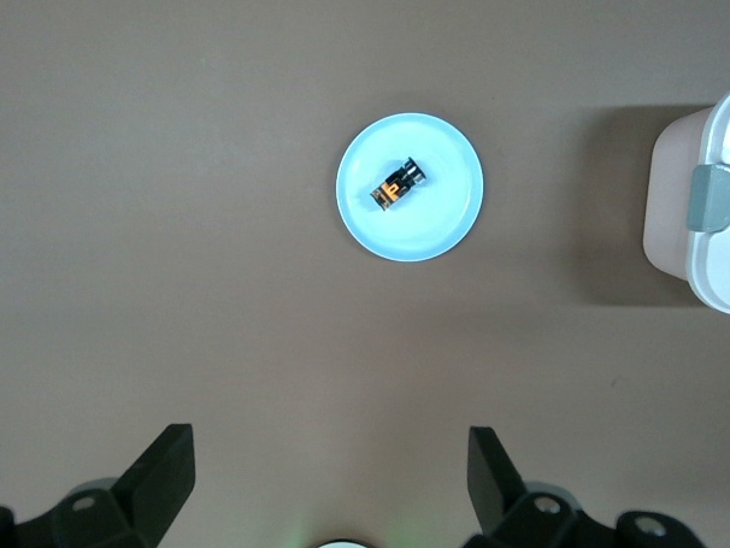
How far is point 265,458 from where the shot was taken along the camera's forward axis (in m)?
0.691

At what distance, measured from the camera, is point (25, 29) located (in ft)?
1.924

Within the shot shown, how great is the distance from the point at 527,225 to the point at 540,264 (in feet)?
0.182

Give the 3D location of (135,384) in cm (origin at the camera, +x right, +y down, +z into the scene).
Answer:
(-33.6, 16.2, 67.5)

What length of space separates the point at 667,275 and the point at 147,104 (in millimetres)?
723

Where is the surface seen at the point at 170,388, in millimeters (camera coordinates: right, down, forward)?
(-284, 167, 674)

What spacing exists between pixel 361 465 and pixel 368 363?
161 mm

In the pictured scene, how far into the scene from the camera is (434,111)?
593 mm

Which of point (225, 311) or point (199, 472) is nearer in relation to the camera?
point (225, 311)

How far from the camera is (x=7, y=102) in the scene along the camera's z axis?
60.4cm

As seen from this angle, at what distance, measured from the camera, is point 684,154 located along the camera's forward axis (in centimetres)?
50.4

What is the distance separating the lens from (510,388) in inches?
25.98

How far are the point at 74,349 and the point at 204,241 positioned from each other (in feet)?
0.845

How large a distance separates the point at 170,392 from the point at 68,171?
33.6 cm

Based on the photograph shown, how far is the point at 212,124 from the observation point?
1.977ft

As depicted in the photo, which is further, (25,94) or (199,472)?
(199,472)

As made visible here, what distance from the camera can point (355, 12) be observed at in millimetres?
573

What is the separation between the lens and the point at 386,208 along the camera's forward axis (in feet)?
2.009

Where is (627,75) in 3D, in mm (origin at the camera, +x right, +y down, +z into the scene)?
(325, -247, 578)

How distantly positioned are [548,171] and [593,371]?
11.22 inches

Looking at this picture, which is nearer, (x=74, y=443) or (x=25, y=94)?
(x=25, y=94)
